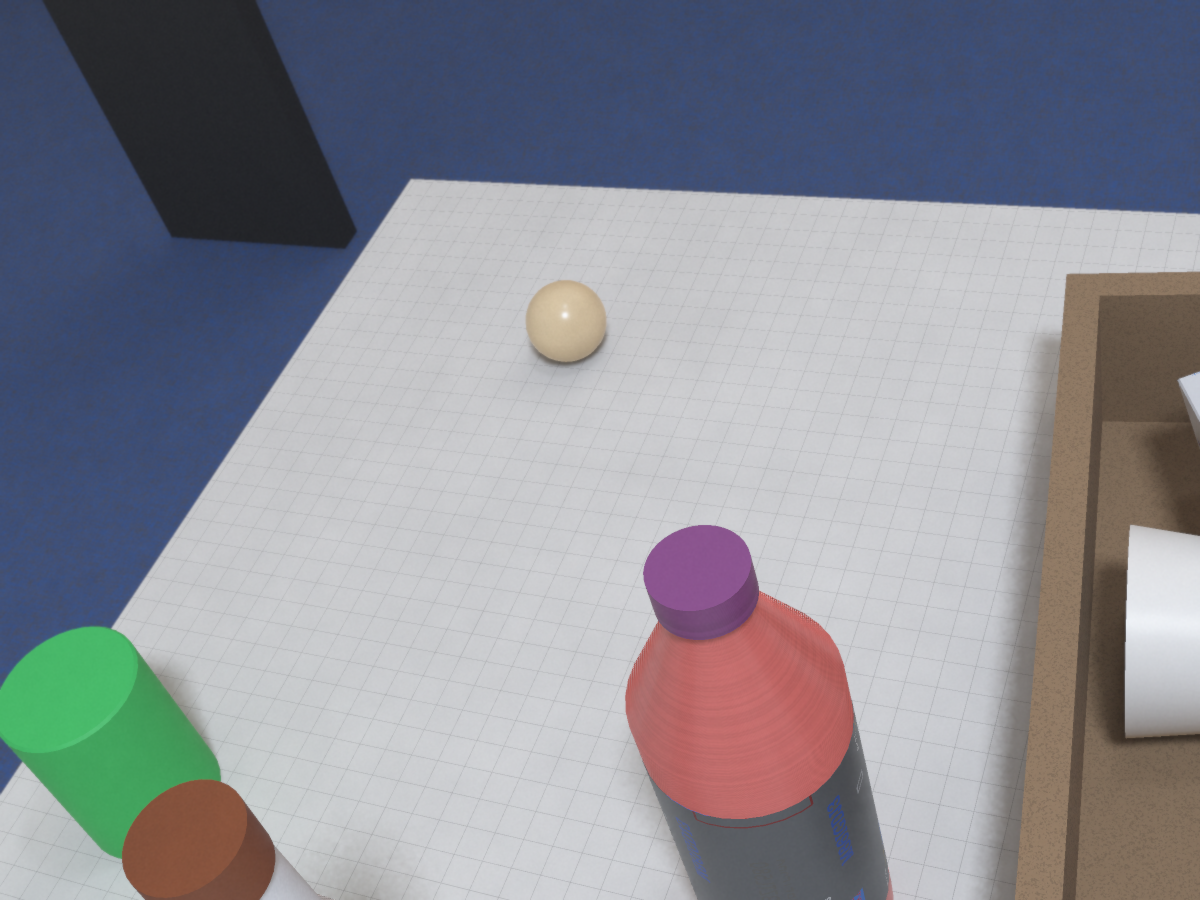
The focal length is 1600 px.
est. distance the cylinder at pixel (99, 730) to the surface at (985, 52) ... 1743 millimeters
nearest to cam (the bottle at pixel (750, 733)|the cylinder at pixel (99, 730)) ... The bottle
the ball at pixel (566, 320) range from camera ... 765 millimeters
camera range to the surface at (216, 753) ... 677 millimeters
depth at the surface at (1084, 828) ... 558 millimeters
distance from the surface at (1099, 881) to the bottle at pixel (750, 733) ... 172 millimeters
est. distance the ball at pixel (566, 320) to the surface at (738, 568) ... 349 millimeters
3D dist the surface at (1084, 828) to the surface at (216, 753) ... 351 millimeters
